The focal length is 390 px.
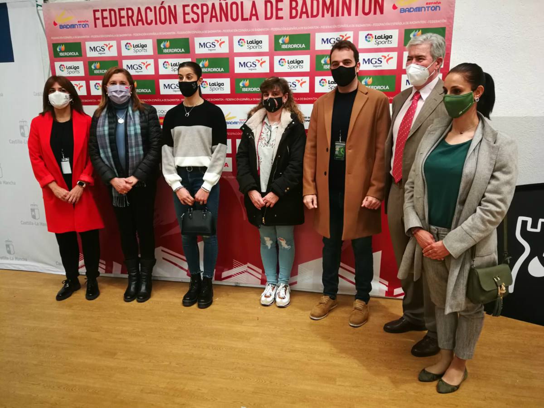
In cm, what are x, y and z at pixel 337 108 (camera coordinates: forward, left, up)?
(263, -44, 64)

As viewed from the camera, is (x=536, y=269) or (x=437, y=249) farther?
(x=536, y=269)

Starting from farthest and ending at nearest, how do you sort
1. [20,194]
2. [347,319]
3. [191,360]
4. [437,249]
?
[20,194] > [347,319] > [191,360] > [437,249]

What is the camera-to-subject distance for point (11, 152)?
144 inches

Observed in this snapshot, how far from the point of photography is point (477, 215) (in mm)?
1824

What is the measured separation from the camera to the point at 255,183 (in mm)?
2910

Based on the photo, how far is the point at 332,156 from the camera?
267 centimetres

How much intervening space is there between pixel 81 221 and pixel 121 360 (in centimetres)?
126

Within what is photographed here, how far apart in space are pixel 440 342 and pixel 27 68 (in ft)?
12.7

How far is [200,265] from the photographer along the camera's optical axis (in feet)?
11.4

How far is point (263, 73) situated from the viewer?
10.2 ft

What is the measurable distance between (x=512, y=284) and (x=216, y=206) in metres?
2.30

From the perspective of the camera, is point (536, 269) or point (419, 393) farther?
point (536, 269)

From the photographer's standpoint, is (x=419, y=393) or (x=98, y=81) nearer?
(x=419, y=393)

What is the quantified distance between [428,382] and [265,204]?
1.53 m

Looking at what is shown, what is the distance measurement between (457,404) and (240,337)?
4.41 feet

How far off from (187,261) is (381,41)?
226cm

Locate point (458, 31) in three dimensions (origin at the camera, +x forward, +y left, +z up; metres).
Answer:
(2.79, -1.33, 1.23)

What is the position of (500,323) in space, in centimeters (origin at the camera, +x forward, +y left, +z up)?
(283, -165, -87)

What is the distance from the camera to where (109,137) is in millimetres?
2996

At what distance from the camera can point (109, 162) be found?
3.04 meters

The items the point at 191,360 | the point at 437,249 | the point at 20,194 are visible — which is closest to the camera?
the point at 437,249

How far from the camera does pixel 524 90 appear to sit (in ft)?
9.17
